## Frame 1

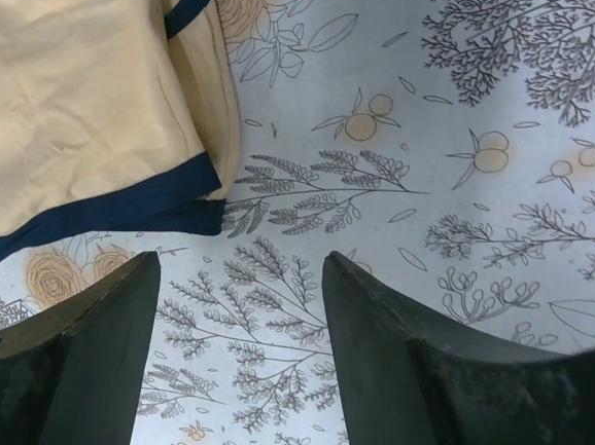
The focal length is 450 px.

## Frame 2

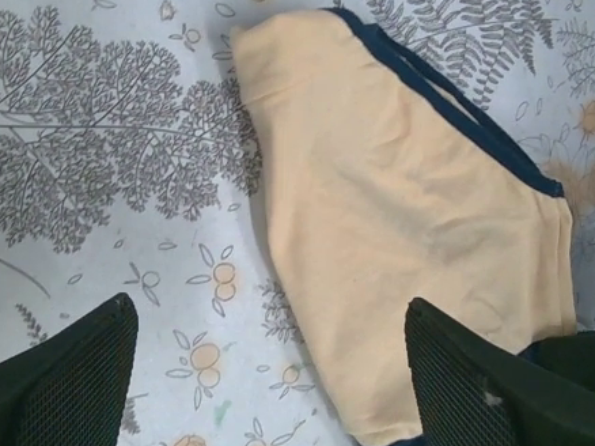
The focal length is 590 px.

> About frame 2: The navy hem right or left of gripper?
right
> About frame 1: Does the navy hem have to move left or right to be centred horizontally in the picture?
right
